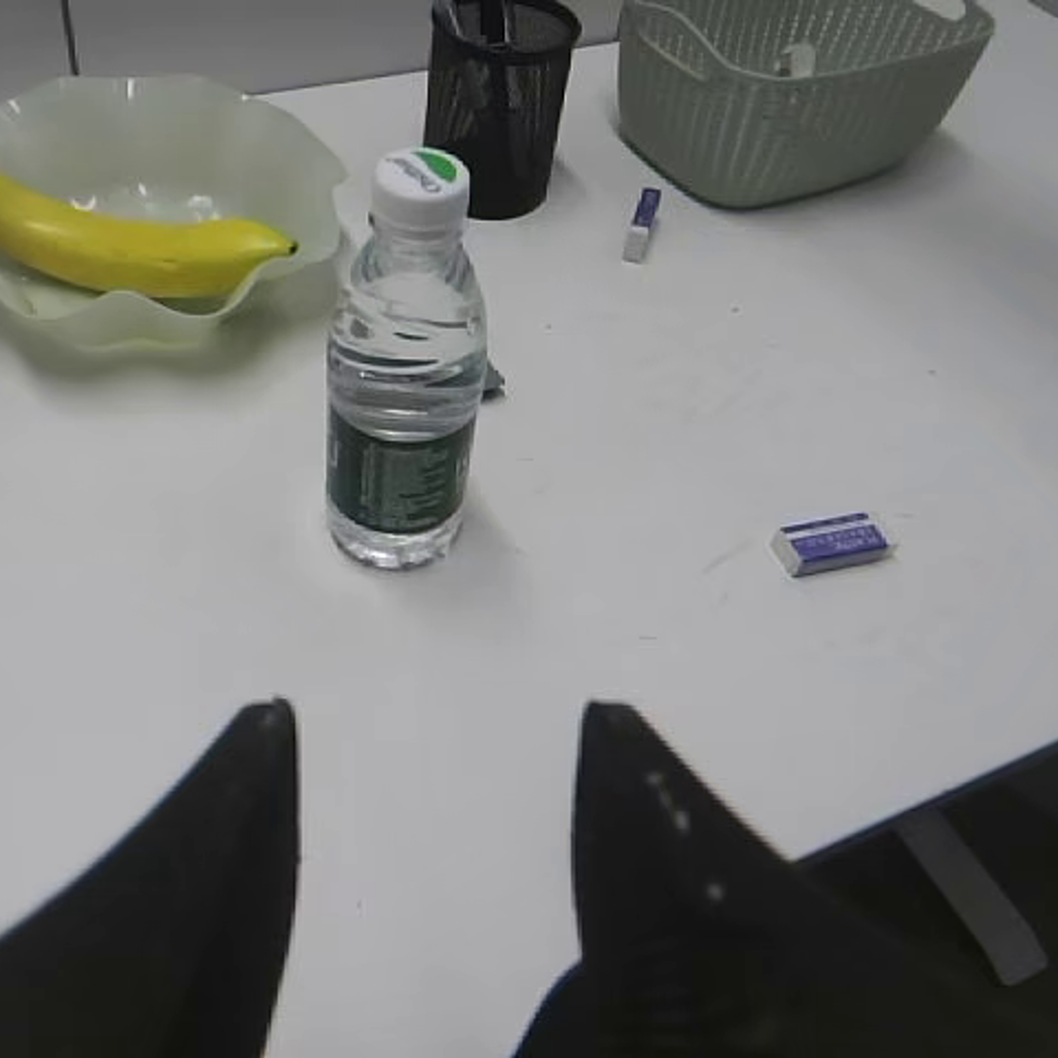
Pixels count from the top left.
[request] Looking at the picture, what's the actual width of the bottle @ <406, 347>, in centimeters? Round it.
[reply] Just about 6 centimeters.
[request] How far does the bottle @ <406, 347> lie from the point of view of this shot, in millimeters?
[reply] Estimated at 371 millimeters.
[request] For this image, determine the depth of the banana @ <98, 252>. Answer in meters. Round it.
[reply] About 0.53 meters.
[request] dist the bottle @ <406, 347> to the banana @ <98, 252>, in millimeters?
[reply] I get 232 millimeters.
